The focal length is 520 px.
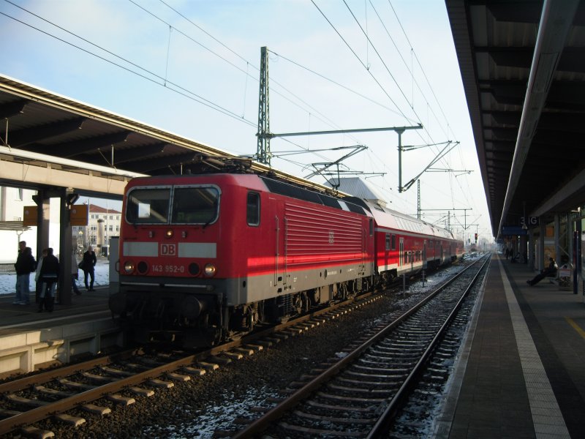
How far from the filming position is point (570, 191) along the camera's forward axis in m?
17.0

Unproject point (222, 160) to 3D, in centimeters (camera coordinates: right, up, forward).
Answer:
(-137, 115, 1009)

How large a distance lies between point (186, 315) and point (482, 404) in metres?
4.55

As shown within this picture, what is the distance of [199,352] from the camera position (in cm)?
909

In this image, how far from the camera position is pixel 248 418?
589cm

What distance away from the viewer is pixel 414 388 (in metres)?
7.41

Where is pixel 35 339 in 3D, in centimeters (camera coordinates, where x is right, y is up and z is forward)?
(-401, -187, 804)

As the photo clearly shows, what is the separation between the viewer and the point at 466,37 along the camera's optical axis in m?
6.95

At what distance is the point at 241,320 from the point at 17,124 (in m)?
6.28

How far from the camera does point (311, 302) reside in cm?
1323

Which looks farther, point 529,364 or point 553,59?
point 529,364

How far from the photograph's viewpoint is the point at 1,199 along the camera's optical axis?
43.9 m

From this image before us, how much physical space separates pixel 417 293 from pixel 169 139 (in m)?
13.3

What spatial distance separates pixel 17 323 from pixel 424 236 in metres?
24.5

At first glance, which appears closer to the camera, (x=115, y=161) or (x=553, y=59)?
(x=553, y=59)

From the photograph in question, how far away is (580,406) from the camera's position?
20.3 ft

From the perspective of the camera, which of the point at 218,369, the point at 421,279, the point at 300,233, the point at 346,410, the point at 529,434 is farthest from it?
the point at 421,279

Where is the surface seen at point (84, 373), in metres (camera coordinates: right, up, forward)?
(-3.07, -2.27, 7.59)

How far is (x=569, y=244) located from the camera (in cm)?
2783

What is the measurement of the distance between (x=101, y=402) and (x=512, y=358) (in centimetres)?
654

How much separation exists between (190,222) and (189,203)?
1.10ft

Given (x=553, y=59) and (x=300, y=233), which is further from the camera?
(x=300, y=233)

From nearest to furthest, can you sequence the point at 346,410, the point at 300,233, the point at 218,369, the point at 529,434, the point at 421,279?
1. the point at 529,434
2. the point at 346,410
3. the point at 218,369
4. the point at 300,233
5. the point at 421,279
